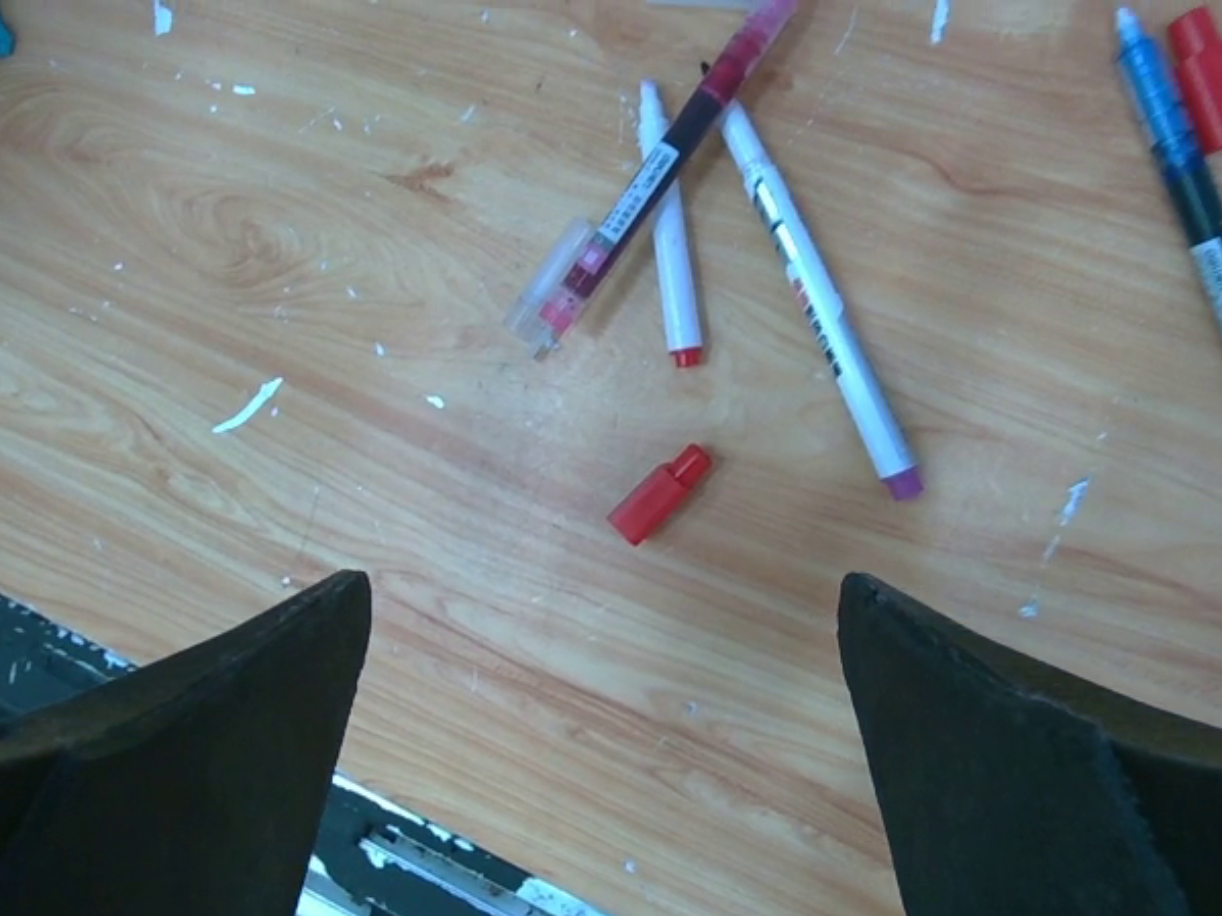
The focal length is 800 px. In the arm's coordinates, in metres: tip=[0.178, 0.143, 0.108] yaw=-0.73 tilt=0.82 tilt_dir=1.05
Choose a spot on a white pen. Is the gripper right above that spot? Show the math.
White pen: at (815, 290)
Going straight down, the gripper lands at: (651, 531)
Offset right in the picture ≈ 0.046 m
Offset up in the picture ≈ 0.068 m
Picture right, in the arm's axes = (cos(yaw), sin(yaw)) = (cos(-0.73), sin(-0.73)) = (0.745, -0.667)
Picture up, in the arm's axes = (-sin(yaw), cos(yaw)) = (0.667, 0.745)
Move = offset right × picture right + offset up × picture up = 0.046 × (0.745, -0.667) + 0.068 × (0.667, 0.745) = (0.080, 0.020) m
Goal = tip + move = (0.178, 0.143) + (0.080, 0.020) = (0.258, 0.163) m
Length of the move = √(0.080² + 0.020²) = 0.082 m
Lined up (within 0.02 m)? 0.082 ≥ 0.02, so no
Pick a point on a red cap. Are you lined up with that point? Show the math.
Red cap: at (670, 480)
Going straight down, the gripper lands at: (651, 531)
Offset right in the picture ≈ 0.006 m
Offset up in the picture ≈ 0.015 m
Picture right, in the arm's axes = (cos(yaw), sin(yaw)) = (cos(-0.73), sin(-0.73)) = (0.745, -0.667)
Picture up, in the arm's axes = (-sin(yaw), cos(yaw)) = (0.667, 0.745)
Move = offset right × picture right + offset up × picture up = 0.006 × (0.745, -0.667) + 0.015 × (0.667, 0.745) = (0.014, 0.007) m
Goal = tip + move = (0.178, 0.143) + (0.014, 0.007) = (0.192, 0.150) m
Length of the move = √(0.014² + 0.007²) = 0.016 m
Lined up (within 0.02 m)? 0.016 < 0.02, so yes
